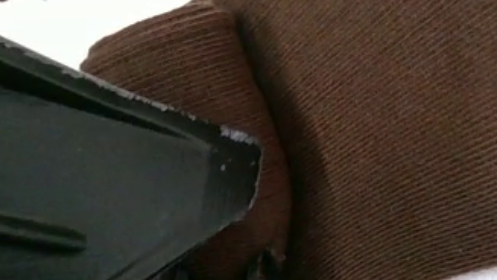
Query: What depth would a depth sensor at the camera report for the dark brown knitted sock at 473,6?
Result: Maybe 3.8 inches.
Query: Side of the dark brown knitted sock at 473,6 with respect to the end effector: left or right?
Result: I'm going with right.
